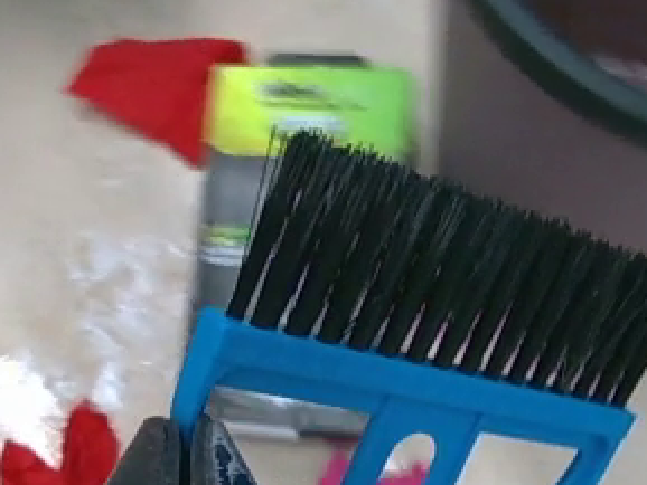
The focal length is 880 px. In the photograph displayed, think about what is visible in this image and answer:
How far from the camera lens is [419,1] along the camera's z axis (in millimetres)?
527

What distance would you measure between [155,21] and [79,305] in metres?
0.18

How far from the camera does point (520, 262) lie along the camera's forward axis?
0.15 metres

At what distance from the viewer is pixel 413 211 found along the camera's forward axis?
0.466 feet

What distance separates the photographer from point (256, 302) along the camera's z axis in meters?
0.14

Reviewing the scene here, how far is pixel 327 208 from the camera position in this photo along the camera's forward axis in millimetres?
140

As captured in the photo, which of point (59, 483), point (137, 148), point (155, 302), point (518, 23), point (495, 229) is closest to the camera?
point (495, 229)

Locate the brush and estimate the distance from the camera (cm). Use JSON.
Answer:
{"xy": [426, 307], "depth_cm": 14.9}

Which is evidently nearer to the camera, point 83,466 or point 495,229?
point 495,229

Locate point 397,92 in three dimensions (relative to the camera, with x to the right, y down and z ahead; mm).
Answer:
(34, -72, 450)

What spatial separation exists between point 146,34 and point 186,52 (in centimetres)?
3.8

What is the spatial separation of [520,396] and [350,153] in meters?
0.05

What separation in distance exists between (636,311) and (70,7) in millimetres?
460

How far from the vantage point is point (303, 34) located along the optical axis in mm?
523

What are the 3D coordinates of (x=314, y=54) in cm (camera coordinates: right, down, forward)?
(-0.6, -9.7, 47.4)

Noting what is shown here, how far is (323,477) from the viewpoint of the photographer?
43.4cm

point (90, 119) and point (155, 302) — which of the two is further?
point (90, 119)

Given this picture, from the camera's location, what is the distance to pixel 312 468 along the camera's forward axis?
43.8 centimetres
